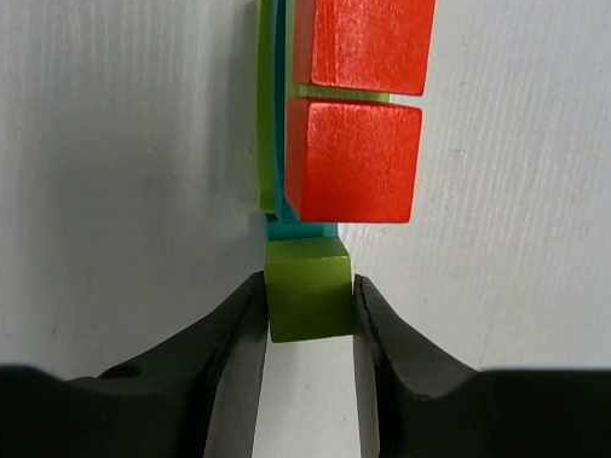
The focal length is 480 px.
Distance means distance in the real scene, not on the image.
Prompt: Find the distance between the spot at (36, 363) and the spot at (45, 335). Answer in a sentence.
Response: My estimate is 0.012m.

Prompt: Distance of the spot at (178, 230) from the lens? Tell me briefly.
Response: Approximately 0.186m.

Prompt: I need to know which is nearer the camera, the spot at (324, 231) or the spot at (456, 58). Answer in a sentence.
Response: The spot at (324, 231) is nearer the lens.

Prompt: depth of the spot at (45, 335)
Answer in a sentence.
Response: The depth is 0.186m.

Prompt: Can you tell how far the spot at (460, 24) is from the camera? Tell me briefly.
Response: Close to 0.185m.

